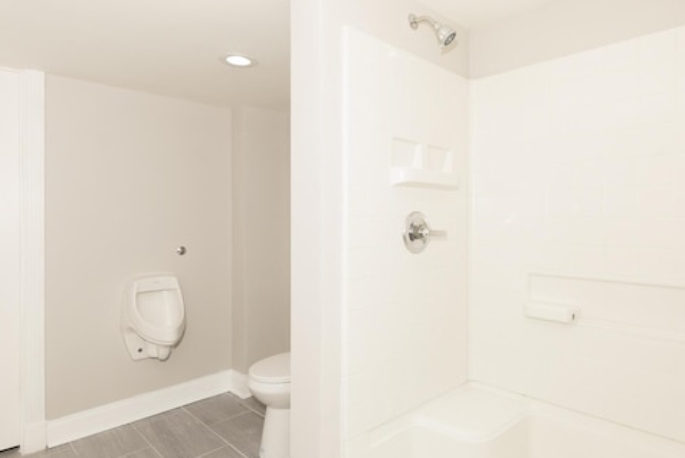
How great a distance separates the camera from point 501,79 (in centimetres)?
197

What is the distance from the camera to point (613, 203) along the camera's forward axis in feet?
5.32

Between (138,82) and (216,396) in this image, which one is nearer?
(138,82)

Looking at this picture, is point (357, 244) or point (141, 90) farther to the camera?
point (141, 90)

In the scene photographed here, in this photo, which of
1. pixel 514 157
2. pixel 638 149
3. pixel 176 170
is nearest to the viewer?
pixel 638 149

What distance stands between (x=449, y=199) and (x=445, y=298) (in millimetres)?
466

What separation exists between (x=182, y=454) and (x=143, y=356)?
740 millimetres

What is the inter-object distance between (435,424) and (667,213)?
1214 millimetres

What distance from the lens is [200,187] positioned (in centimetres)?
328

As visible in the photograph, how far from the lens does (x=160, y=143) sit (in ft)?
10.1

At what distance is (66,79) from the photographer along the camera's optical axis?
275cm

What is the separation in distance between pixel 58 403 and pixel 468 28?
3106 mm

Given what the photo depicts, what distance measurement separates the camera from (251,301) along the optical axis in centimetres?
332

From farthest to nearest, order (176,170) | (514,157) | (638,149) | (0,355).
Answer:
1. (176,170)
2. (0,355)
3. (514,157)
4. (638,149)

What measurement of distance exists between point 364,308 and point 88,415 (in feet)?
7.12

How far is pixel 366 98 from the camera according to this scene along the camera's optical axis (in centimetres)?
161

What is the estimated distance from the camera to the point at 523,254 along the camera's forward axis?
1909 millimetres

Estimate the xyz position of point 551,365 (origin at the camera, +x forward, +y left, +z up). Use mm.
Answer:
(1818, -920, -595)

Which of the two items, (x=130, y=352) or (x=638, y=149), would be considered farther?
(x=130, y=352)

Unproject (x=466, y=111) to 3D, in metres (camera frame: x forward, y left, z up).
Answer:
(2.08, -0.62, 0.58)

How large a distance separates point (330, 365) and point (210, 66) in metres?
1.81

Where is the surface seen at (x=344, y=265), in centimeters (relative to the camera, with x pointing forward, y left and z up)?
(158, -1, -13)

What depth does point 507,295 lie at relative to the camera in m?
1.98
